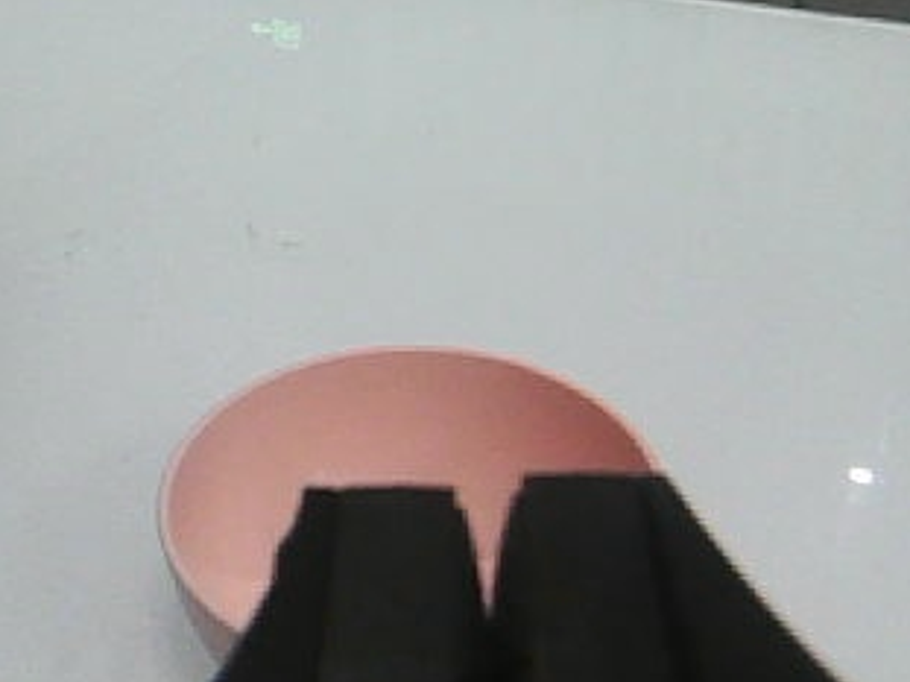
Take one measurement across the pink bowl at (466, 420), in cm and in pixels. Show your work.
Physical size ≈ 13.6 cm
Edges: (163, 532), (621, 421)
Size in the image = √((621 - 163)² + (532 - 421)²) = 471 px
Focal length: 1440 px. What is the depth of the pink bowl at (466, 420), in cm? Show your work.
Depth = focal length × physical size / size in the image = 1440 × 13.6 / 471 = 41.6 cm
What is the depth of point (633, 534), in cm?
10.5
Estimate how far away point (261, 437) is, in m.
0.421
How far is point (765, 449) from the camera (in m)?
0.504
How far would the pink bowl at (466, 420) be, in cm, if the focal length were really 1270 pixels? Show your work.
Depth = focal length × physical size / size in the image = 1270 × 13.6 / 471 = 36.7 cm
